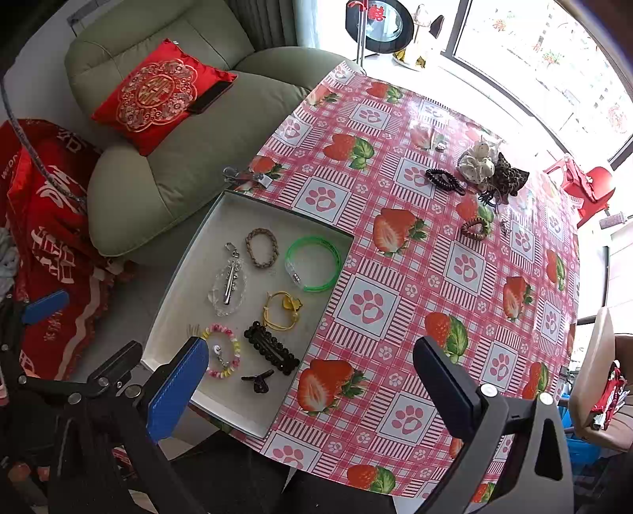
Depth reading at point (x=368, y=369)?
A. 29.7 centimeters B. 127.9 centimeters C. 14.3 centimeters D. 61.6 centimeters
A
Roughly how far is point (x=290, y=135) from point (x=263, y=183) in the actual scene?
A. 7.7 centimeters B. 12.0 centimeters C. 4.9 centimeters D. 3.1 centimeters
B
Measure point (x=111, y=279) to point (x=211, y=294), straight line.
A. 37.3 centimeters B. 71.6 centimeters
B
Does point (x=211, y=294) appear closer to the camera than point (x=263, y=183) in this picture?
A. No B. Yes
B
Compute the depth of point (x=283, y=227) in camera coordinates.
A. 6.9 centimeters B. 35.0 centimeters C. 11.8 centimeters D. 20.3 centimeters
B
